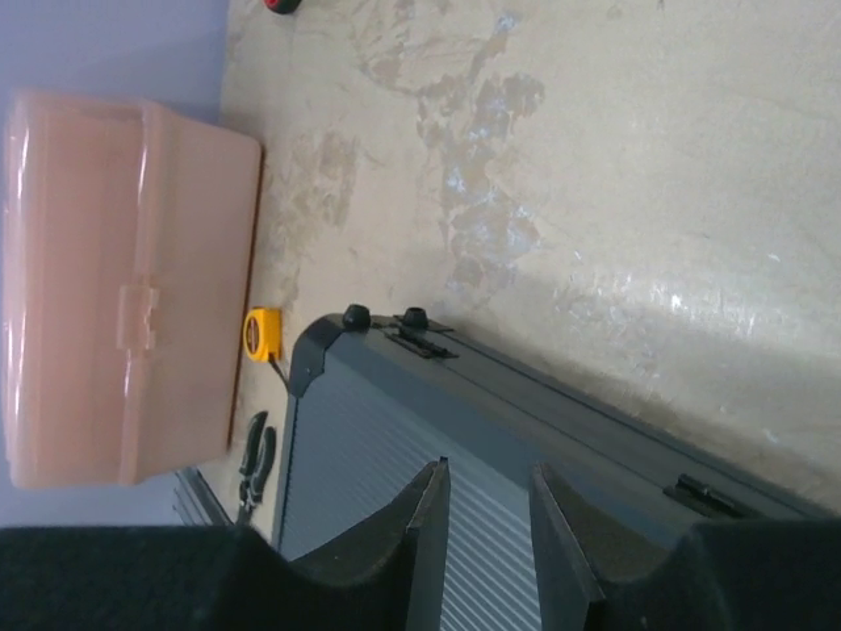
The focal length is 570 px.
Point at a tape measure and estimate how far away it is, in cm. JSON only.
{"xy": [264, 318], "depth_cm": 59.0}
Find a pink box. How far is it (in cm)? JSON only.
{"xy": [133, 180], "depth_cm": 55.1}
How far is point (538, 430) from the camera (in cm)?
22.6
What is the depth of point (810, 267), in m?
0.225
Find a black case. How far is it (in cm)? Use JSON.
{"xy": [408, 397], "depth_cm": 26.0}
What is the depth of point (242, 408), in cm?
69.2
